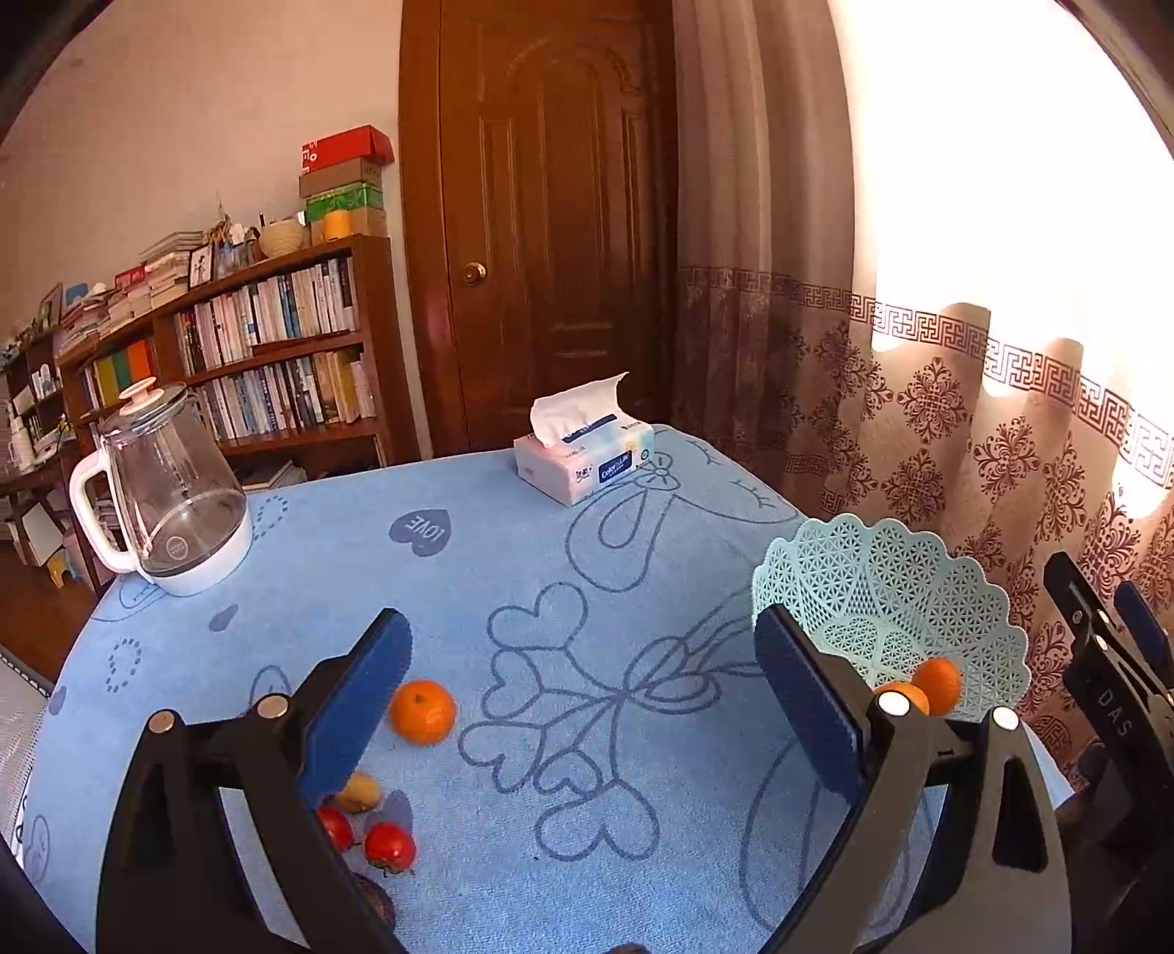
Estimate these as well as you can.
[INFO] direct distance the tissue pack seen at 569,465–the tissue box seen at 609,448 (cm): 5.2
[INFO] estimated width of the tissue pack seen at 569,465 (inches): 5.3
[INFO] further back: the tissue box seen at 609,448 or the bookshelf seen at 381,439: bookshelf
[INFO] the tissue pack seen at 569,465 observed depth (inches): 16.8
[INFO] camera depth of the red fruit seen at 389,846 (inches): 6.0
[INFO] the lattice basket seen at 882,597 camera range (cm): 29.4
